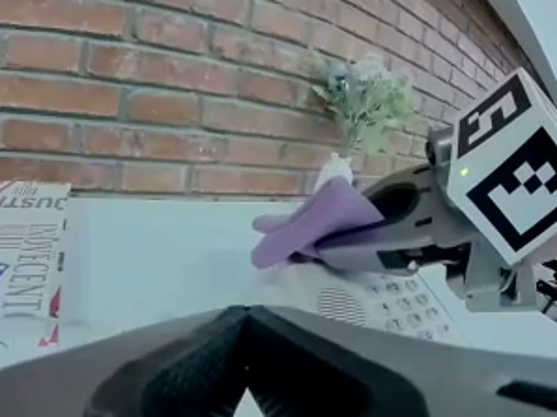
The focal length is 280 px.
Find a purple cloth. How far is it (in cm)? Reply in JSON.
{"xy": [335, 206], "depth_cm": 20.6}
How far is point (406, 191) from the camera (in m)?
0.208
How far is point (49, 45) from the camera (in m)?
0.334
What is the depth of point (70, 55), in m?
0.350
